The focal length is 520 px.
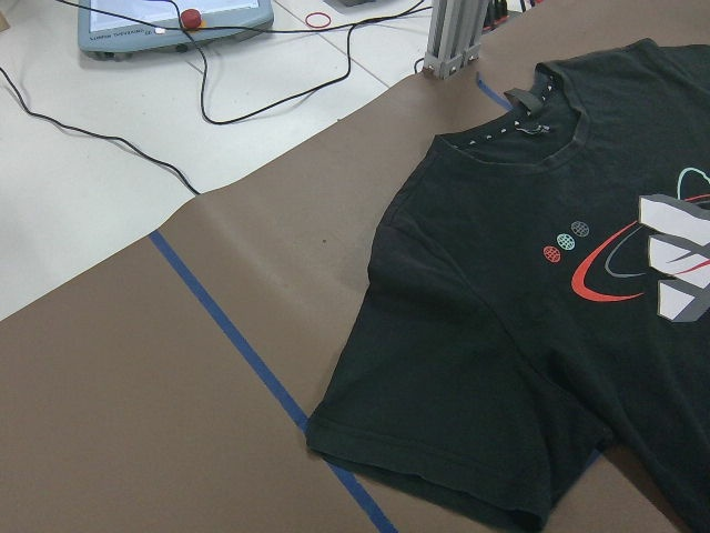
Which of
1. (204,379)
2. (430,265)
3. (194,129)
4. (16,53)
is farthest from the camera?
(16,53)

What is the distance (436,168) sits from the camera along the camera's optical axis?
534 millimetres

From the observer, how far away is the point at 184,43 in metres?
0.785

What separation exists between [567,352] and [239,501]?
0.284 meters

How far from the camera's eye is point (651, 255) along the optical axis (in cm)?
48.5

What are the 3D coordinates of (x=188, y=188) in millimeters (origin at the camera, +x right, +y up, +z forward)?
(-215, 104, 662)

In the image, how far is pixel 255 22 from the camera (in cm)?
80.2

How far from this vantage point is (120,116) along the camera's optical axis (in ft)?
2.396

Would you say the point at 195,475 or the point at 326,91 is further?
the point at 326,91

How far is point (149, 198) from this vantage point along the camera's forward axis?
2.140 feet

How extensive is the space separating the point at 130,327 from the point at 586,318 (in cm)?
39.6

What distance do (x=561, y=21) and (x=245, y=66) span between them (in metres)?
0.453

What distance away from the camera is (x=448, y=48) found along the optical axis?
0.578 meters

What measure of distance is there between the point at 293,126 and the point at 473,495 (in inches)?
20.97

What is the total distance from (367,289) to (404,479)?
16.3 cm

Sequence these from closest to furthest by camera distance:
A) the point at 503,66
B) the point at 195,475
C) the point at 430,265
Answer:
1. the point at 195,475
2. the point at 430,265
3. the point at 503,66

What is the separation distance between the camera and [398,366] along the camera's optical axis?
42.7 centimetres

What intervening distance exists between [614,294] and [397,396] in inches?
8.65

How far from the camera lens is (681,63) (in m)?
0.632

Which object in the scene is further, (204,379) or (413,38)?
(413,38)

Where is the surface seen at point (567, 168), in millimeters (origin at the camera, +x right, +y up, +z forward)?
(221, 106, 539)

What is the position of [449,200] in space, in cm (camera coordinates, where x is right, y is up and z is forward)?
(9.4, 6.9, 51.5)

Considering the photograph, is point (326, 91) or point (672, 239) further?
point (326, 91)
